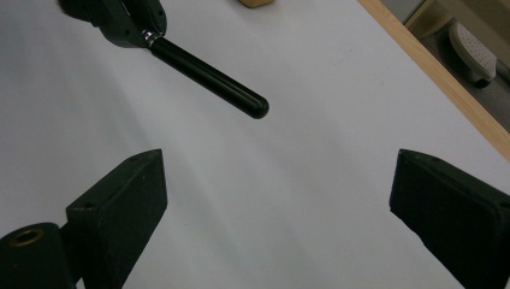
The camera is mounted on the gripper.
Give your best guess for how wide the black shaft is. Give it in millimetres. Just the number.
11
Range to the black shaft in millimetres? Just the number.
134
